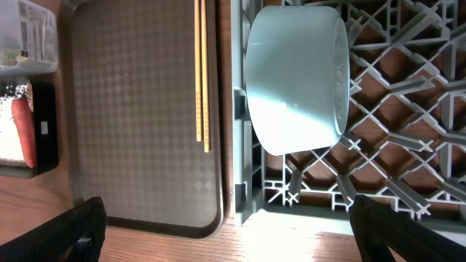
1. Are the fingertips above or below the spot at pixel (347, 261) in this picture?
above
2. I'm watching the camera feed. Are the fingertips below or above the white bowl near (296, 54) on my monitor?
below
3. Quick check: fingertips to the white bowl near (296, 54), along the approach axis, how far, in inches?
about 2.9 in
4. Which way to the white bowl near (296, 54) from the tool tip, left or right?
right
